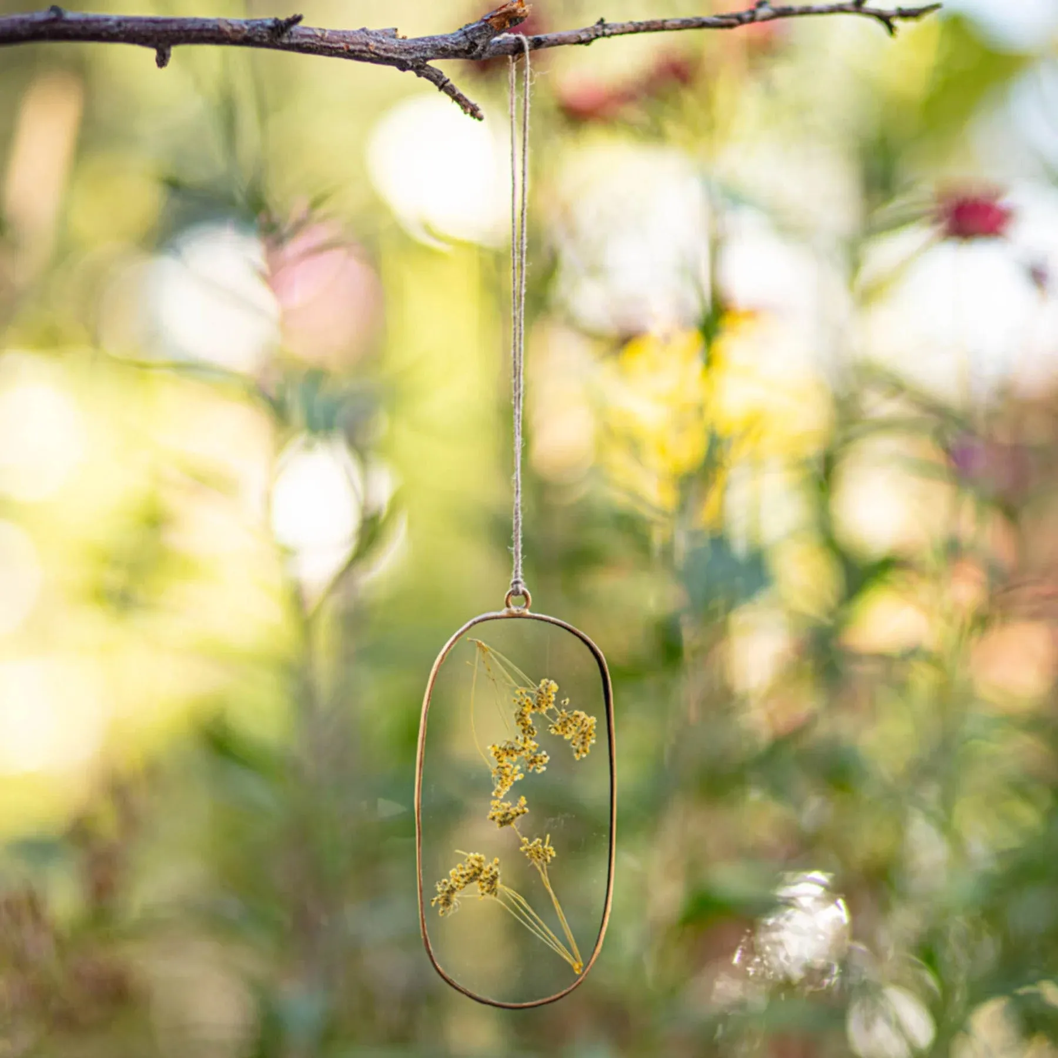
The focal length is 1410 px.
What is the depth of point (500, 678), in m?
0.423
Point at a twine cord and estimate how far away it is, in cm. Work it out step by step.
Pixel: (516, 296)
Edges: (516, 592), (521, 34)
Size in the image = sqrt((521 - 516)^2 + (592 - 34)^2) = 558 px
True size: about 17.4 cm
Depth = focal length * true size / size in the image = 1410 * 17.4 / 558 = 44.0 cm
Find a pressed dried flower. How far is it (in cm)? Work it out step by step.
Pixel: (513, 812)
Edges: (516, 916), (526, 678)
Size in the image = sqrt((526 - 516)^2 + (916 - 678)^2) = 238 px
True size: about 7.1 cm
Depth = focal length * true size / size in the image = 1410 * 7.1 / 238 = 42.1 cm
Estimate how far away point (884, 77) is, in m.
0.639
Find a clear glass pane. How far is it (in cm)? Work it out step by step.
Pixel: (516, 810)
Edges: (513, 1001), (519, 617)
Size in the image = sqrt((519 - 513)^2 + (1001 - 617)^2) = 384 px
True size: about 11.6 cm
Depth = focal length * true size / size in the image = 1410 * 11.6 / 384 = 42.6 cm
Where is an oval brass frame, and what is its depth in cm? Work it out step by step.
Pixel: (418, 800)
Edges: (507, 1010), (519, 609)
Size in the image = sqrt((519 - 507)^2 + (1010 - 609)^2) = 401 px
True size: about 11.9 cm
Depth = focal length * true size / size in the image = 1410 * 11.9 / 401 = 41.8 cm
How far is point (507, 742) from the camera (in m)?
0.424
